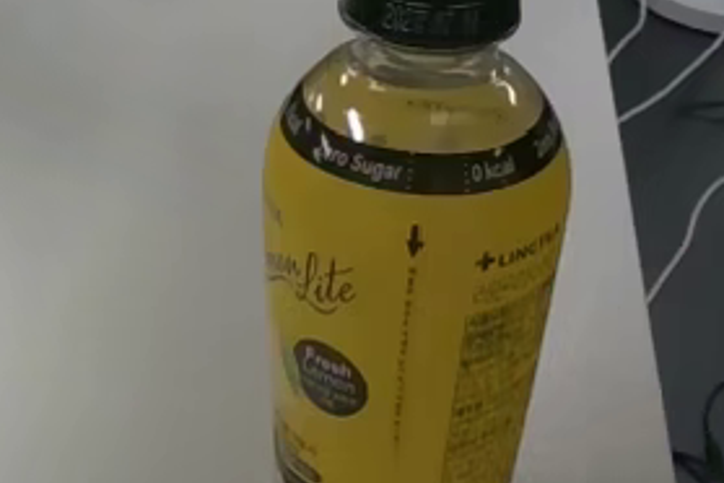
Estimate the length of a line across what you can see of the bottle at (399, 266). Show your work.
Real size ≈ 5.9 cm
Opposite edges: (265, 266), (556, 266)
Apparent size = 556 - 265 = 291 px
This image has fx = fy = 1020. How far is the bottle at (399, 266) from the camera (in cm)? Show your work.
Depth = focal length · real size / apparent size = 1020 · 5.9 / 291 = 20.7 cm
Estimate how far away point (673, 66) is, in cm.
210.5
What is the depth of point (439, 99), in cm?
17.9
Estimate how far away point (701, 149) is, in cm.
189.1
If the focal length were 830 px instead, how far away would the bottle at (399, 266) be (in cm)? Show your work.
Depth = focal length · real size / apparent size = 830 · 5.9 / 291 = 16.8 cm
